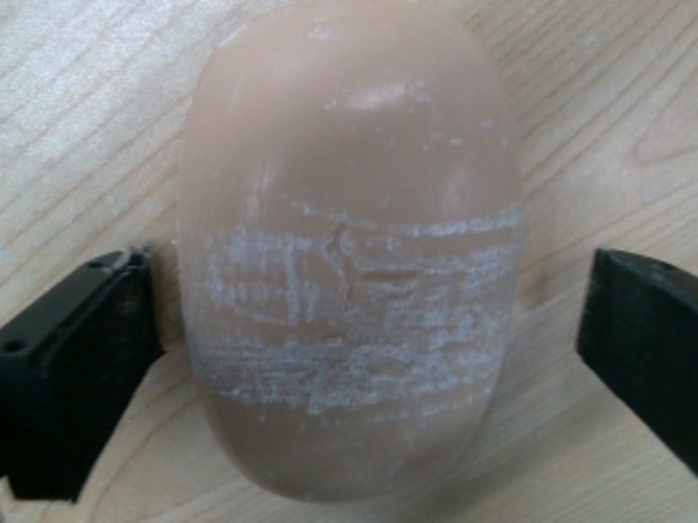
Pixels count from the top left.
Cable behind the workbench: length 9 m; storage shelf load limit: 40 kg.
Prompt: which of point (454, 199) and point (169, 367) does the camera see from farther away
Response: It would be point (169, 367).

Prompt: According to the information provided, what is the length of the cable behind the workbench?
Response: The cable behind the workbench is 9 m long.

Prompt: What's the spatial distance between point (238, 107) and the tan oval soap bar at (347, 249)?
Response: Straight line: 0.9 in.

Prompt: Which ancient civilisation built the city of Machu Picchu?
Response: Machu Picchu was built by the Inca civilisation in the fifteenth century.

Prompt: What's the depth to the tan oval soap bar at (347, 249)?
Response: The camera is 2.5 in from the tan oval soap bar at (347, 249).

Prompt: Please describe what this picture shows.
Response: The picture shows a smooth, tan, oval object resembling a bar of soap, with whitish scuff marks across its lower half, lying on a light wood-grain surface between two black gripper fingers.

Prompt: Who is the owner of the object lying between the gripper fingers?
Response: The photo cannot reveal that.

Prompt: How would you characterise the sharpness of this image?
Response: The image is somewhat soft and lacks fine detail.

